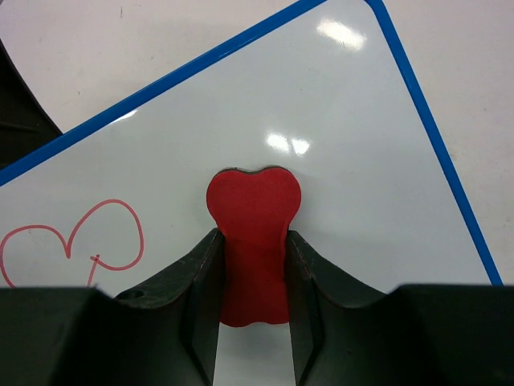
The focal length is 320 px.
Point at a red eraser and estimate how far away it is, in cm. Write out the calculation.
Location: (254, 205)
Edges: (252, 172), (261, 321)
Apparent size = sqrt((261 - 252)^2 + (321 - 172)^2) = 149 px
Actual size ≈ 6.3 cm
Depth = focal length * actual size / apparent size = 320 * 6.3 / 149 = 13.5 cm
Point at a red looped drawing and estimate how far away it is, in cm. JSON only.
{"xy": [67, 244], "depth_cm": 14.4}
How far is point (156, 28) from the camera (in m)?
0.348
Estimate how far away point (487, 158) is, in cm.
23.7
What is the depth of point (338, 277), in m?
0.085
